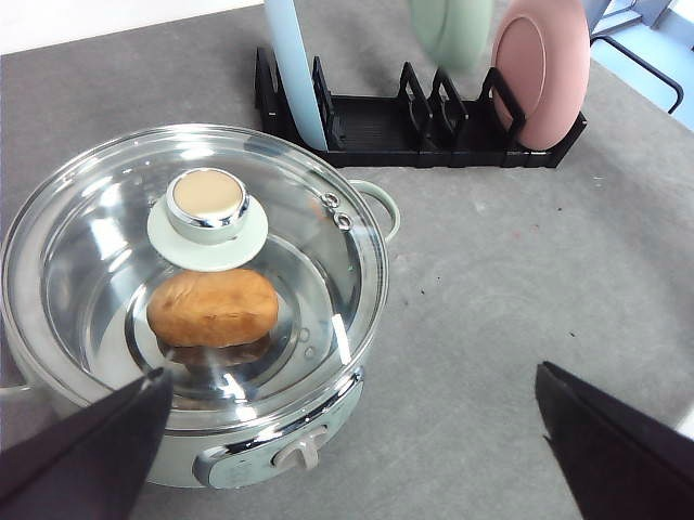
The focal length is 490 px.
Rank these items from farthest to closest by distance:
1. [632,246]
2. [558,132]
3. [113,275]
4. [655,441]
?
[632,246]
[558,132]
[113,275]
[655,441]

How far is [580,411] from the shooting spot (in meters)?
0.090

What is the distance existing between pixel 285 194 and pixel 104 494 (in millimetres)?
349

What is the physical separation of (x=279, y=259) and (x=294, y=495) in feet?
0.652

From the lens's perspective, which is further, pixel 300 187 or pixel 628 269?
pixel 628 269

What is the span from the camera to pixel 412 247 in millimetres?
556

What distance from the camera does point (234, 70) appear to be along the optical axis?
674 mm

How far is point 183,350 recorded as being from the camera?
0.394 m

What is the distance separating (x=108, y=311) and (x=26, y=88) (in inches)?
14.14

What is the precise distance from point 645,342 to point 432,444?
286mm

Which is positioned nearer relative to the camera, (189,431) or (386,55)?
(189,431)

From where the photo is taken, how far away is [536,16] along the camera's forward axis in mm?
561

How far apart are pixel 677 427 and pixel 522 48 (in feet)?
1.484

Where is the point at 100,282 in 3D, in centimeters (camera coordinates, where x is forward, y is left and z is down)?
(37.9, 19.9, 1.8)

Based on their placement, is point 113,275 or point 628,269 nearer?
point 113,275

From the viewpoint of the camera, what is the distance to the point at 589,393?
9.0 centimetres

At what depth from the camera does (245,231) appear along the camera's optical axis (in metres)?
0.303

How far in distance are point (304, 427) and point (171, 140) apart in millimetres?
239

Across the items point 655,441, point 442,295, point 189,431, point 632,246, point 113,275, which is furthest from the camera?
point 632,246

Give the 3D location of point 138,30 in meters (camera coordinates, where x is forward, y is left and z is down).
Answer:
(0.682, 0.307, -0.315)

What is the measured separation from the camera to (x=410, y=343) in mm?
481

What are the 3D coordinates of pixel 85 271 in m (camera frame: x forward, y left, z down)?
(0.360, 0.201, 0.009)

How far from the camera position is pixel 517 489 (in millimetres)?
421
